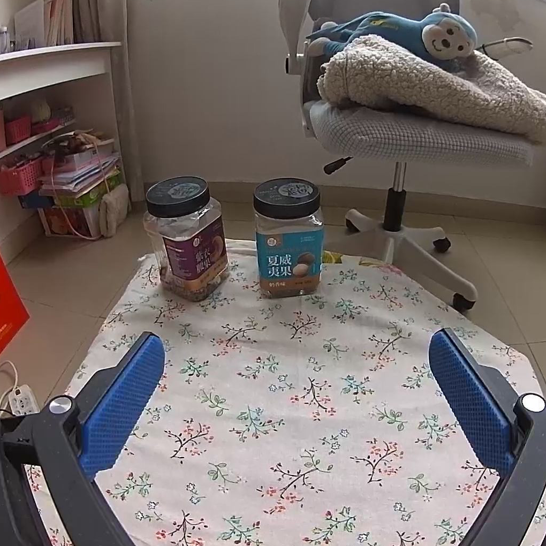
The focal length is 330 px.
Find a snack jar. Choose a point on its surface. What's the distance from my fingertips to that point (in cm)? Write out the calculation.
Where the fingertips would meet: at (296, 330), depth ≈ 13.1 cm
Snack jar: at (183, 221), depth ≈ 42.2 cm
Ahead = object depth - fingertip depth = 42.2 - 13.1 = 29.1 cm
Right of the fingertips ≈ -15.1 cm
Down from the fingertips ≈ -6.5 cm
Distance = √(ahead² + right² + down²) = √(29.1² + (-15.1)² + (-6.5)²) = 33.4 cm
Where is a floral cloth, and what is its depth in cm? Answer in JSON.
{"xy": [298, 433], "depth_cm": 30.9}
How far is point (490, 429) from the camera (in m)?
0.07
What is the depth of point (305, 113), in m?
0.76
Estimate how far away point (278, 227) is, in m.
0.43
